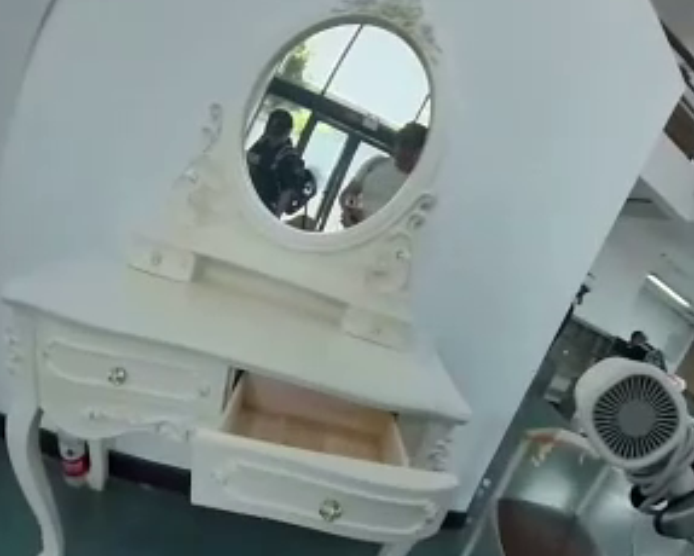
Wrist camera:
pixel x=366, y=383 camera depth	0.760 m.
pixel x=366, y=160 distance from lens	1.109 m.
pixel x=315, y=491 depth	0.502 m.
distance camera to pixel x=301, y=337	0.891 m.
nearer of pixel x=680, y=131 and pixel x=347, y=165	Pixel x=347, y=165.
